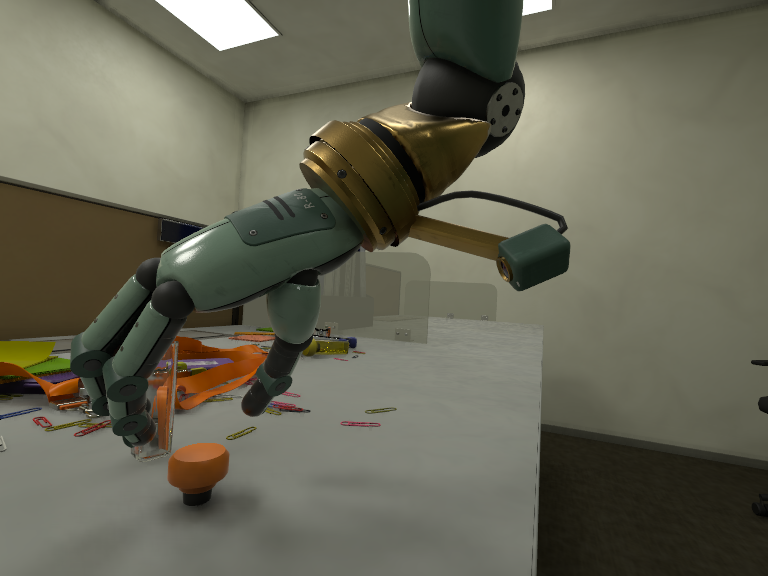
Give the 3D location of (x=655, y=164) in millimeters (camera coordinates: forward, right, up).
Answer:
(2417, 1725, 785)

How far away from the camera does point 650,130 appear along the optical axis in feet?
7.992

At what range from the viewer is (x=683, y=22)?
239.2cm

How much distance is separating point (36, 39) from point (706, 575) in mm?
4049

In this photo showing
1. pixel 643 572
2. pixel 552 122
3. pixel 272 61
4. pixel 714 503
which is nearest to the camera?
pixel 643 572

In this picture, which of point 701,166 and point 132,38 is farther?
point 132,38

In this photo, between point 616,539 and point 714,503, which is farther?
point 714,503

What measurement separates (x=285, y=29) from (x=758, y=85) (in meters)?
2.998

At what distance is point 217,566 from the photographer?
0.469 feet

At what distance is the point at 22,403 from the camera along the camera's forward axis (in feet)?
1.034

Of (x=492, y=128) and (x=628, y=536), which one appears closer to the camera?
(x=492, y=128)

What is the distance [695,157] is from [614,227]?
594 mm

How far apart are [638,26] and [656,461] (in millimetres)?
2710

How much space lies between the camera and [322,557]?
151 mm

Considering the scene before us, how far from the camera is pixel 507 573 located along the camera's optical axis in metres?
0.148

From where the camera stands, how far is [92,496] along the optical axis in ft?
0.607

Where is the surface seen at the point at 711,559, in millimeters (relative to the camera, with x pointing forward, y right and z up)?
(1332, 1147, -951)

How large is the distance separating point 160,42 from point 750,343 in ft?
14.654

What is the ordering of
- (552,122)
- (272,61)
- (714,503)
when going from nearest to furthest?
(714,503) < (552,122) < (272,61)

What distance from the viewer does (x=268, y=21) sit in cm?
259.8

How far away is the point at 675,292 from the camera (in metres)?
2.348

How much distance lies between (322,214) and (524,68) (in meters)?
3.197

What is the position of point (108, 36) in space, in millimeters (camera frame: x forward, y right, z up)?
(2597, -1880, 1717)
